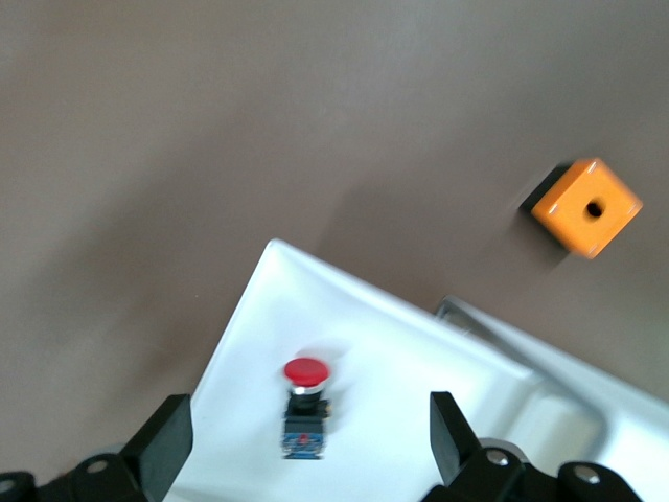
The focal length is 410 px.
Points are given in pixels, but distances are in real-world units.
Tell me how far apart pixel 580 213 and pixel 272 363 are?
355 millimetres

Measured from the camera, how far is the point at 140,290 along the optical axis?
19.13 inches

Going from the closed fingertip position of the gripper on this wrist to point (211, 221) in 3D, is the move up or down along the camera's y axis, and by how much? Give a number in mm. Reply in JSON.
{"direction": "up", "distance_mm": 97}

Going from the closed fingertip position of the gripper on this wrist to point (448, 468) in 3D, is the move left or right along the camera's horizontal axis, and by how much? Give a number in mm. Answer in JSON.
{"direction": "right", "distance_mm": 45}

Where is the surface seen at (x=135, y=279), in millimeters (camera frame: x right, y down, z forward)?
(-242, 33, 483)

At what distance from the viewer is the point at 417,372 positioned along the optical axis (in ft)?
1.183

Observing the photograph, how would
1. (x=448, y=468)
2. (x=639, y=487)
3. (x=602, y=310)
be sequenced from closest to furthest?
1. (x=448, y=468)
2. (x=639, y=487)
3. (x=602, y=310)

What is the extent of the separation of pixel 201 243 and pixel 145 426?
0.375 m

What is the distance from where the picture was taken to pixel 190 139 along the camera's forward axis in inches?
17.99

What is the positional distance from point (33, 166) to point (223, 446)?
374 millimetres

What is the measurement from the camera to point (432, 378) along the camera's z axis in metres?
0.362

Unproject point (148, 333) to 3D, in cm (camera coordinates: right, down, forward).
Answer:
(-23.2, 9.9, 49.6)

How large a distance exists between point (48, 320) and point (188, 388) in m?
0.187

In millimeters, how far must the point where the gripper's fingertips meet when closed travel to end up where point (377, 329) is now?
195

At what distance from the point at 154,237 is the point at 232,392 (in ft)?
0.732

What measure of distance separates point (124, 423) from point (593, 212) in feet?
2.023

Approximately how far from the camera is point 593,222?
0.433 m

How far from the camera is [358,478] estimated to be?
1.262 ft

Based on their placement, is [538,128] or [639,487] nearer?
[639,487]

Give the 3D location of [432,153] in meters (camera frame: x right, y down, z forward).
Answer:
(0.111, -0.116, 0.472)

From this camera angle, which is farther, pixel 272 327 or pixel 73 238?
pixel 73 238

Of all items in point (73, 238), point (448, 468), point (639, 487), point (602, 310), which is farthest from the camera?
point (602, 310)

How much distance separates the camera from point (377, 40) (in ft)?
1.464

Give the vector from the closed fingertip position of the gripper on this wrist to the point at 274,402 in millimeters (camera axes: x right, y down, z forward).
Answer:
(-45, 74, 197)

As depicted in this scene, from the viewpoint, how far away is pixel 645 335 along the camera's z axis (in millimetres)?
529

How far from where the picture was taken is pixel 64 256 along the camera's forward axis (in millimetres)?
475

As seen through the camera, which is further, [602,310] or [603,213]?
[602,310]
